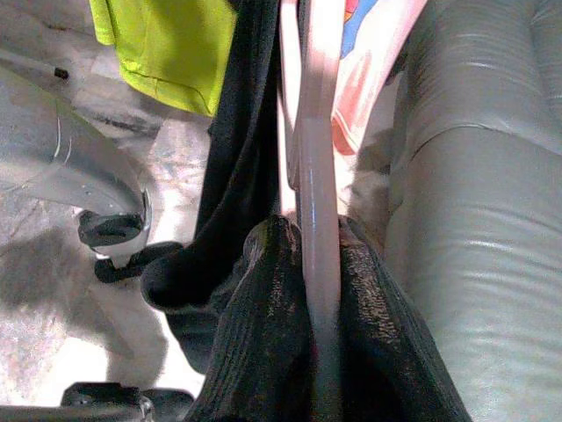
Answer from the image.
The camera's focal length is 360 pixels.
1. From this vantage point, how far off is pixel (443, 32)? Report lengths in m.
0.715
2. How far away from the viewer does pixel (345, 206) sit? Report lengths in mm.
916
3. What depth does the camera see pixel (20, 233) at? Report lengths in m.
0.780
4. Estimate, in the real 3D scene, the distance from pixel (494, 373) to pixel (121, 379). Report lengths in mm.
614
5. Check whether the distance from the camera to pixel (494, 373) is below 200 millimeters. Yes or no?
No
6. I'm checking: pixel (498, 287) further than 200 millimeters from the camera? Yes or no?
Yes
